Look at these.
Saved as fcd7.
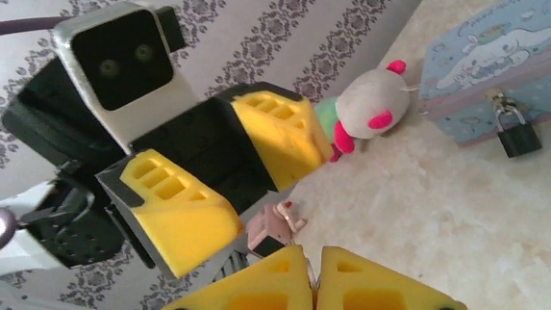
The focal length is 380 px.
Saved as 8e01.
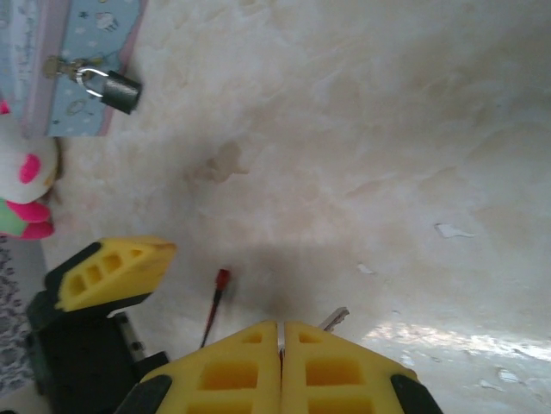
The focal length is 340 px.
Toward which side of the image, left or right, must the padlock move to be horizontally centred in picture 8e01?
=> right
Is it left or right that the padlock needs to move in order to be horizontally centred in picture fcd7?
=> left
